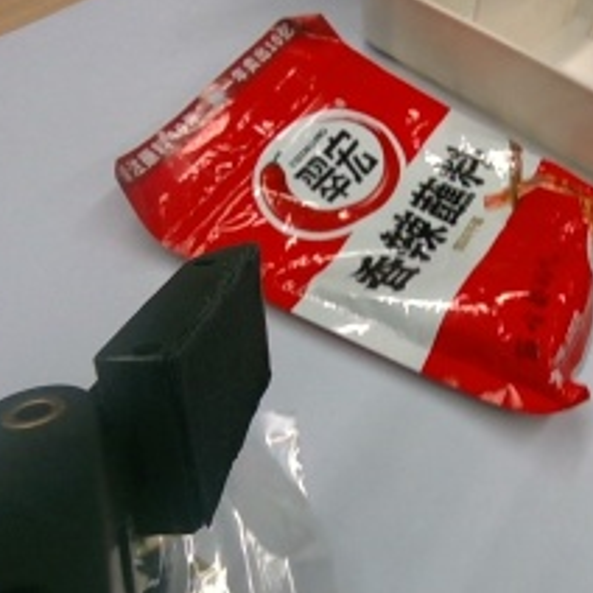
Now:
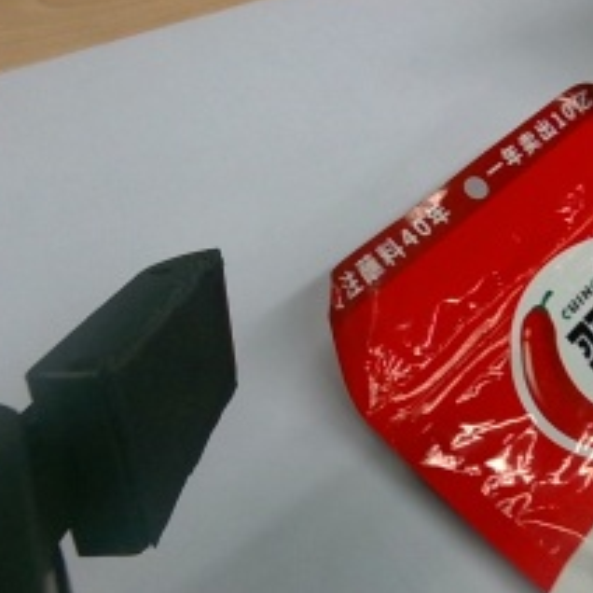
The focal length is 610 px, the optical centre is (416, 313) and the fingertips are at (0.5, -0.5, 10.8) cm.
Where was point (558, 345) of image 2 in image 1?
[287, 182]
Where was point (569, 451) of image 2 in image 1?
[301, 238]
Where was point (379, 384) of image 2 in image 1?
[169, 226]
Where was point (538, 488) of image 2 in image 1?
[283, 261]
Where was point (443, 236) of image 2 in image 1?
[197, 131]
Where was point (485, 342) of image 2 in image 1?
[238, 190]
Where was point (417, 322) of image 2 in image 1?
[189, 186]
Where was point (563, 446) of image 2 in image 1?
[297, 236]
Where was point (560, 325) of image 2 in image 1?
[289, 170]
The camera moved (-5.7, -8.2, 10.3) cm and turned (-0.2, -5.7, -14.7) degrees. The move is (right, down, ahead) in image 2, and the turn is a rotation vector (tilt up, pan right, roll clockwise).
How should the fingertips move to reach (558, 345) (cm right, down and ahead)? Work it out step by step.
Match in image 1: (287, 182)
Lens distortion: small
Without the rotation = (287, 182) rotated by (0.2, 5.7, 14.7) degrees = (386, 161)
Disparity in y = 161 - 345 = -184 px
Pixels from centre = 161 - 313 = -152 px
Depth = (focal length × move down - pixels from centre × move ahead) / disparity = (610 × (-8.2) - (-152) × 10.3) / (-184) = (-5002 - (-1565.6)) / (-184) = -3436.4 / (-184) = 18.7 cm
Right of the camera = (x - centre x) × depth / focal length = (558 - 416) × 18.7 / 610 = 4.4 cm
Down from the camera = (y - centre y) × depth / focal length = (345 - 313) × 18.7 / 610 = 1.0 cm
Offset = (right, down, depth) - fingertips = (4.4, 1.0, 18.7) - (0.5, -0.5, 10.8) = (3.9, 1.5, 7.9) cm
Between the fingers? no
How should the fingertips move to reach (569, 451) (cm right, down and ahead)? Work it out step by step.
Match in image 1: (301, 238)
Lens distortion: small
Without the rotation = (301, 238) rotated by (0.2, 5.7, 14.7) degrees = (385, 218)
Disparity in y = 218 - 451 = -233 px
Pixels from centre = 218 - 313 = -95 px
Depth = (focal length × move down - pixels from centre × move ahead) / disparity = (610 × (-8.2) - (-95) × 10.3) / (-233) = (-5002 - (-978.5)) / (-233) = -4023.5 / (-233) = 17.3 cm
Right of the camera = (x - centre x) × depth / focal length = (569 - 416) × 17.3 / 610 = 4.3 cm
Down from the camera = (y - centre y) × depth / focal length = (451 - 313) × 17.3 / 610 = 3.9 cm
Offset = (right, down, depth) - fingertips = (4.3, 3.9, 17.3) - (0.5, -0.5, 10.8) = (3.8, 4.4, 6.5) cm
Between the fingers? no
